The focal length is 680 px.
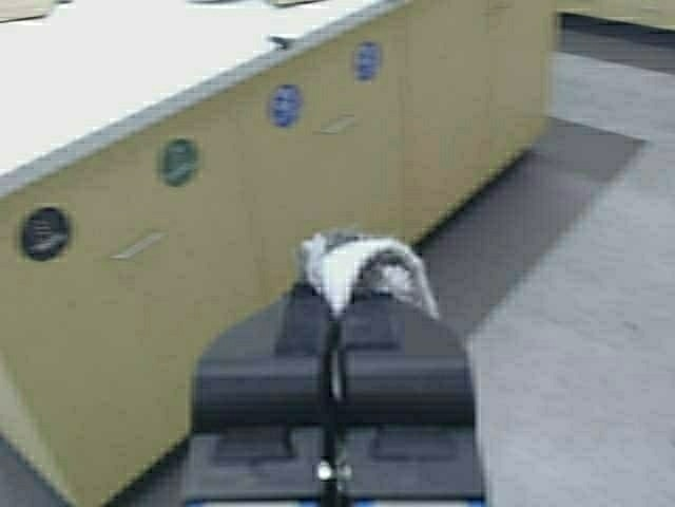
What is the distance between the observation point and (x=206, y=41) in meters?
1.289

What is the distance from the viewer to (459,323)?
5.719ft

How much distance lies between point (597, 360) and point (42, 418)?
1191mm

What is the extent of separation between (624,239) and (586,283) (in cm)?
24.0

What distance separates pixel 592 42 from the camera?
3137 millimetres

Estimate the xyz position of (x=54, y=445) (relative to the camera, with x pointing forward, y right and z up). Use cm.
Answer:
(119.5, -55.0, -36.7)

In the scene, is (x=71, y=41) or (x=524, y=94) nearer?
(x=71, y=41)

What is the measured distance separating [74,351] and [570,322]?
115.7cm

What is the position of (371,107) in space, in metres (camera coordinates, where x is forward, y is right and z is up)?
(1.567, 0.012, 0.300)

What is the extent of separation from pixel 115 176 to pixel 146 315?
28.5cm

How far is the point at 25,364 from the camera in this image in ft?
3.593

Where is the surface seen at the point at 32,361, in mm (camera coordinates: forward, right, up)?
(1099, -542, -202)

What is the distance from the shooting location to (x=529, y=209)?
83.35 inches

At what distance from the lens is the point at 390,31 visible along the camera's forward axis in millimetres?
1527

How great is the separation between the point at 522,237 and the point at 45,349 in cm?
134.6

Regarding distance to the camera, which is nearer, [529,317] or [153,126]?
[153,126]

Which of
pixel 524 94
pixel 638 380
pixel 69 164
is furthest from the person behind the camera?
pixel 524 94

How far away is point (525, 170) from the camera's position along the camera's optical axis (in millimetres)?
2295

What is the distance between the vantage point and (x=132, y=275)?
1195 millimetres

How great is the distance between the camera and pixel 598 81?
2792mm

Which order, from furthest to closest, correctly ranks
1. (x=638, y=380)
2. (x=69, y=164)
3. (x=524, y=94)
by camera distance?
1. (x=524, y=94)
2. (x=638, y=380)
3. (x=69, y=164)

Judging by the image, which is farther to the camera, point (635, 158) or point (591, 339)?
point (635, 158)

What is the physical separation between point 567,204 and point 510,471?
3.253 feet
